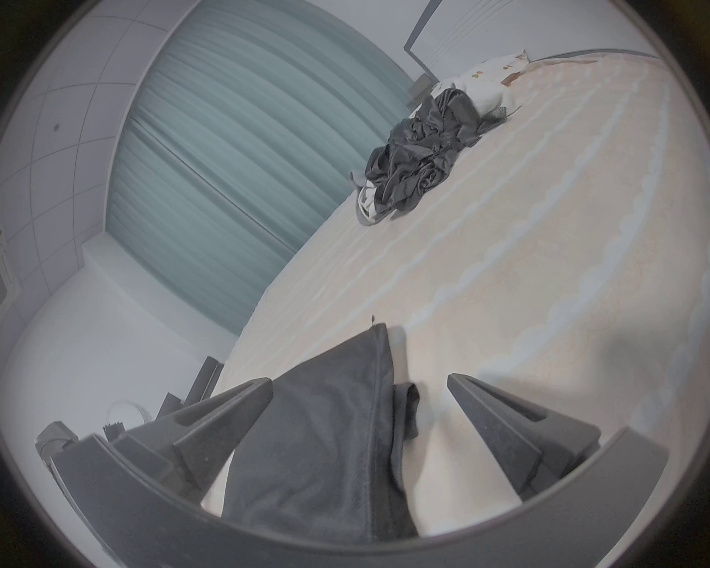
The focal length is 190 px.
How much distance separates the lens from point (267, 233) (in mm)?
1625

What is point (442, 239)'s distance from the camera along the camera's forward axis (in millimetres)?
206

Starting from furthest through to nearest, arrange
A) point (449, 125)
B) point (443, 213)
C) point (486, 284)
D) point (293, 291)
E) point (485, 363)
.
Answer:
point (293, 291), point (449, 125), point (443, 213), point (486, 284), point (485, 363)

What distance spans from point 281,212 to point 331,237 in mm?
1071

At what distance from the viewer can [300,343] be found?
333 mm

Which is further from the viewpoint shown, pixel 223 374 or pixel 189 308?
pixel 189 308

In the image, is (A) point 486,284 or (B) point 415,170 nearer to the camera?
(A) point 486,284

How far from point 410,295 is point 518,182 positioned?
0.18 meters

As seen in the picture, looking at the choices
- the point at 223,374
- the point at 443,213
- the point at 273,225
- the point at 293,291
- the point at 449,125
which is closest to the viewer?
the point at 443,213

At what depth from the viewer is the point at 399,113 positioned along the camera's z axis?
3.669 ft

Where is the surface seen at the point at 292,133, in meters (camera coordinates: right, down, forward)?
(-0.465, -1.142, 1.175)

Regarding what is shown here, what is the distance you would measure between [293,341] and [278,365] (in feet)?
0.19

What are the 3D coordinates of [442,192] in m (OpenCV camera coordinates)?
(0.141, -0.148, 0.272)

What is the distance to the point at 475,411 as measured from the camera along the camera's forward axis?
2.48 inches

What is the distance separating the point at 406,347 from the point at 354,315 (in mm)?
107

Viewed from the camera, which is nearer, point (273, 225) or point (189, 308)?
point (273, 225)

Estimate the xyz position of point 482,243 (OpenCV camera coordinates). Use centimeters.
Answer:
(12.0, -3.8, 15.6)

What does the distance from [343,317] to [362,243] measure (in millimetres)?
189

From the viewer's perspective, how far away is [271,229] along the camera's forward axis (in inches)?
63.23

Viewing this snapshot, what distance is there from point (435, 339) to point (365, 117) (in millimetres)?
1620

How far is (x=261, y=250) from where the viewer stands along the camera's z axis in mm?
1715

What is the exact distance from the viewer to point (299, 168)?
1.33m

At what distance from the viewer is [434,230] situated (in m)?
0.23
